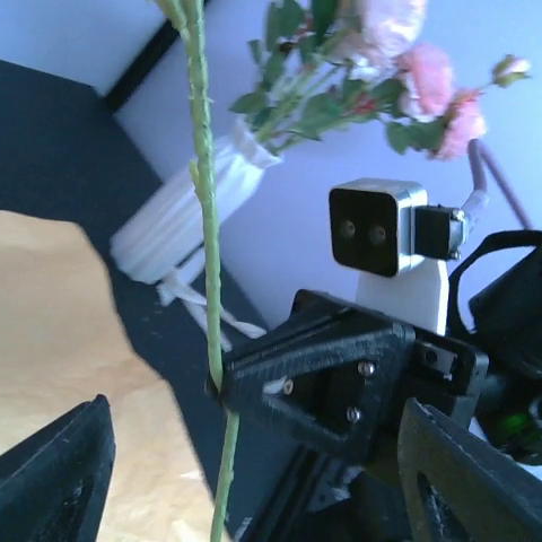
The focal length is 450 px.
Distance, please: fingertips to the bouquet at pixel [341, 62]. Looks like 414 mm.
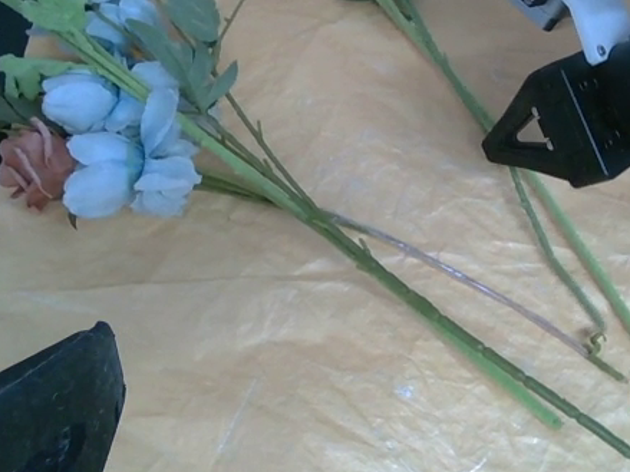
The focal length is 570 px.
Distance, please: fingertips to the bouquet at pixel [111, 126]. Looks like 275 mm.
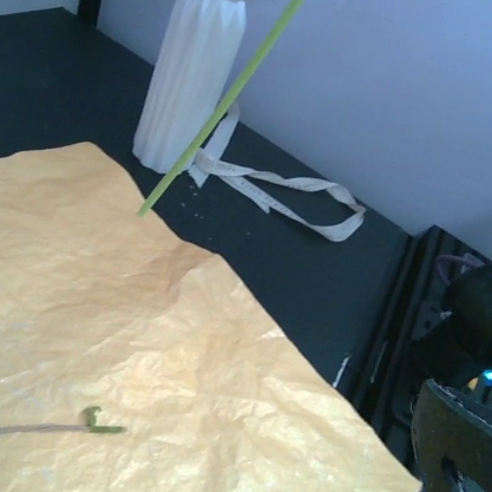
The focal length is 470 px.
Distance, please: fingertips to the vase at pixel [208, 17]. Looks like 446 mm.
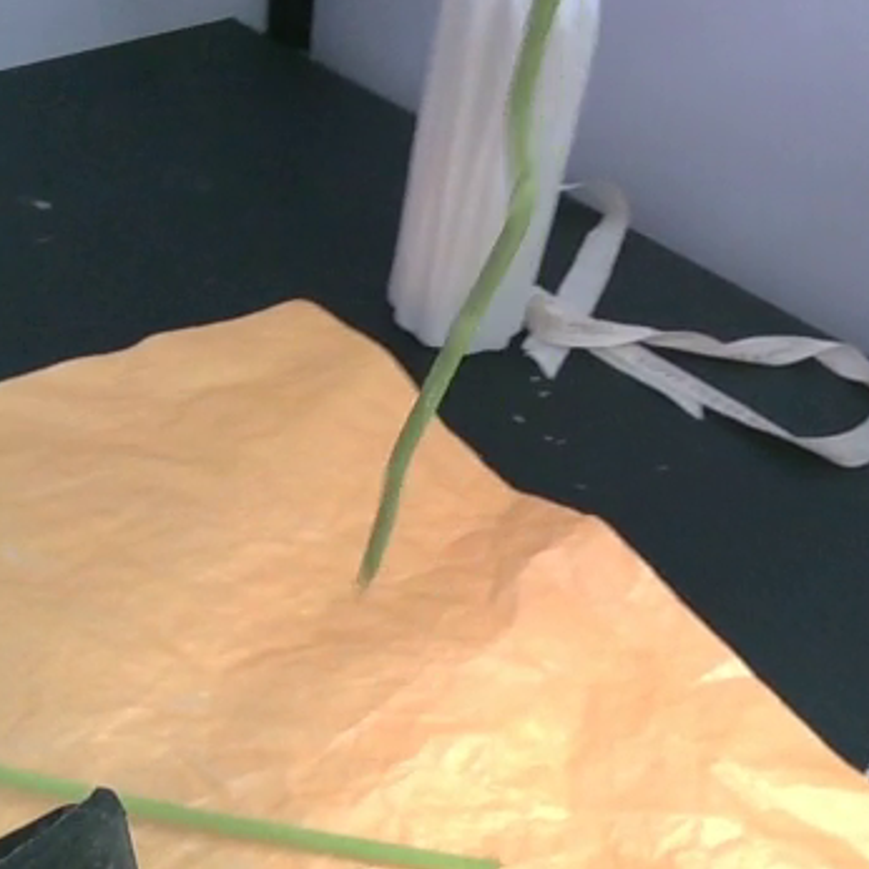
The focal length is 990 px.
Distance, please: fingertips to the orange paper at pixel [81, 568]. Looks like 376 mm.
